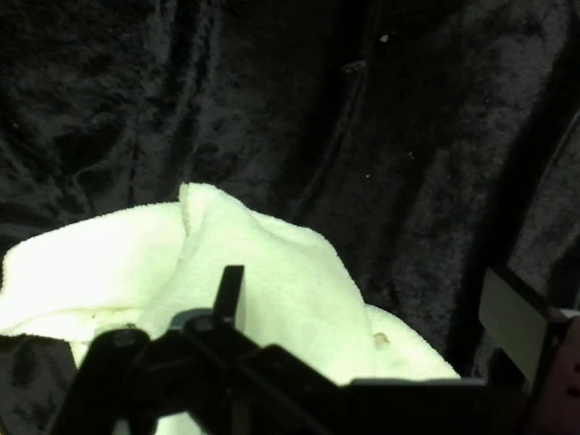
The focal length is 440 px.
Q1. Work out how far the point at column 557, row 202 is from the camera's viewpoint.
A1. 28.3 cm.

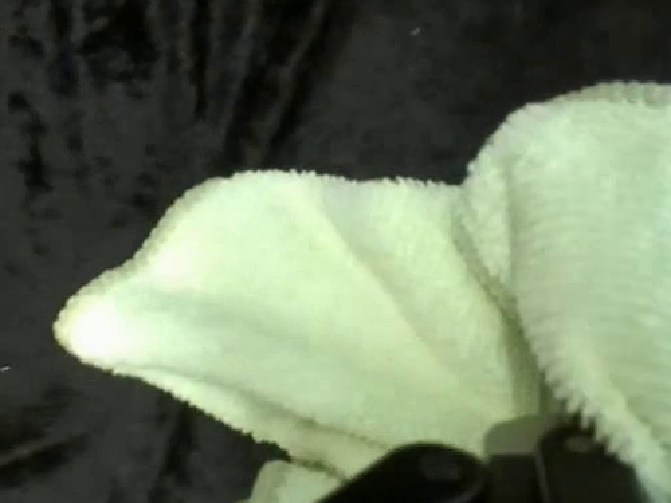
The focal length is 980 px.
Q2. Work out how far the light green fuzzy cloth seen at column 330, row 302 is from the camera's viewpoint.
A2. 16.2 cm.

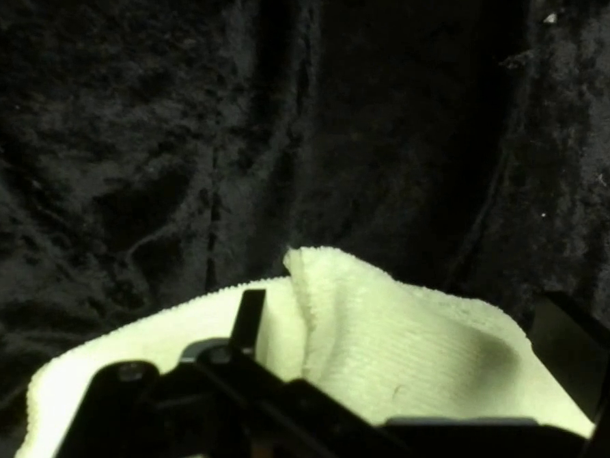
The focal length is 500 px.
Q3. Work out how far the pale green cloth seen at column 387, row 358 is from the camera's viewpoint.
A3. 15.5 cm.

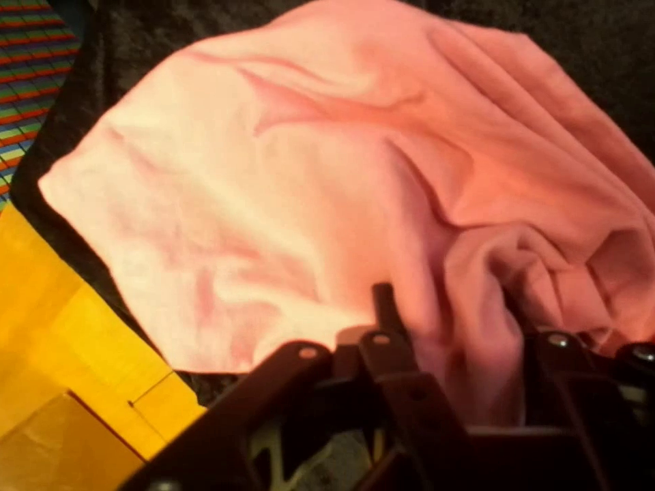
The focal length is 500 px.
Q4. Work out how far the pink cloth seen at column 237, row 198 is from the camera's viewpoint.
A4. 17.1 cm.

